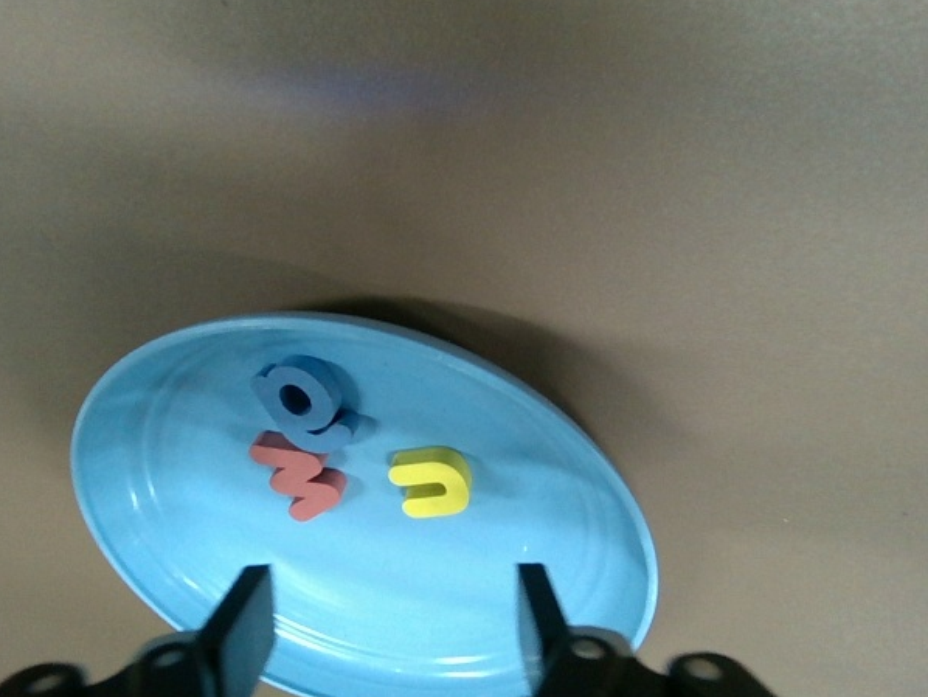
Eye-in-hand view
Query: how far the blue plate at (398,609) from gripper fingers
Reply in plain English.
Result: 8.3 centimetres.
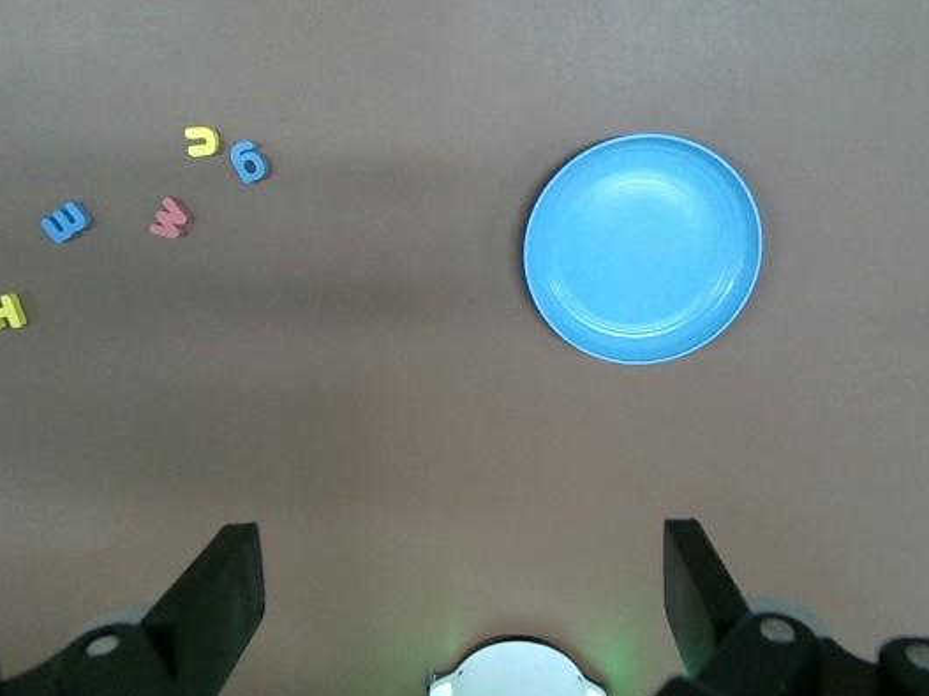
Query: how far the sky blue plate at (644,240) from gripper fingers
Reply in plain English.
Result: 44.5 centimetres.
